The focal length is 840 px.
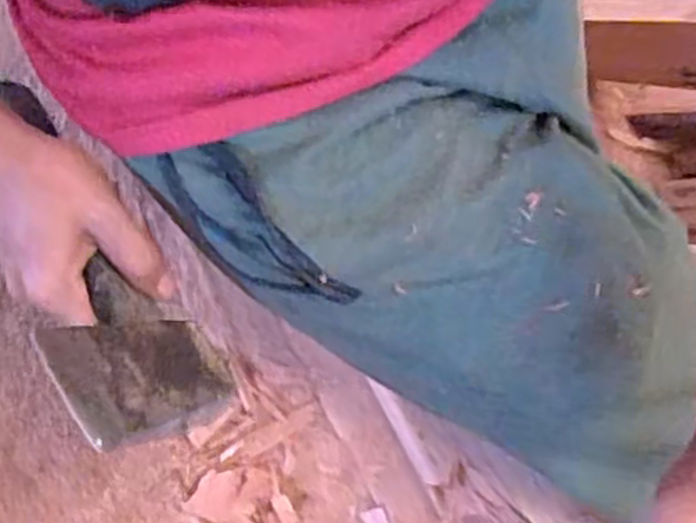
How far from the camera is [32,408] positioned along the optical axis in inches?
22.30

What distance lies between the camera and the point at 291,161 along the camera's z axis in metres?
0.403

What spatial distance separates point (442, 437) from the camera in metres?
0.530

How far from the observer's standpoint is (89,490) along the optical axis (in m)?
0.556

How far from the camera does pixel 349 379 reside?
0.599 m

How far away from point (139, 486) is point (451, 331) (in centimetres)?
25.3

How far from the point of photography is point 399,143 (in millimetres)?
422

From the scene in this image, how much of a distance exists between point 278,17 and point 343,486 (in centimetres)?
33.3

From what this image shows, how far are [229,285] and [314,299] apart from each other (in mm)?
166

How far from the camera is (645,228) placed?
1.531ft

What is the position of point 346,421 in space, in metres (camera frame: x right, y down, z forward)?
(-0.003, 0.112, 0.589)

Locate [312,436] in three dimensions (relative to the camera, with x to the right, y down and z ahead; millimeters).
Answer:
(-27, 123, 586)

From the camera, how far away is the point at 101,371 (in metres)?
0.369

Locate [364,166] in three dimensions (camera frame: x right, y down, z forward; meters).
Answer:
(0.006, -0.045, 0.414)

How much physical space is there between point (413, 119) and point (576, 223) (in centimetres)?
9.5

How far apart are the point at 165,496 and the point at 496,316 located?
10.25 inches

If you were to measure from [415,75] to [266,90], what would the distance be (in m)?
0.074

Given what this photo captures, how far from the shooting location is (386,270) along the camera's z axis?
0.417 meters
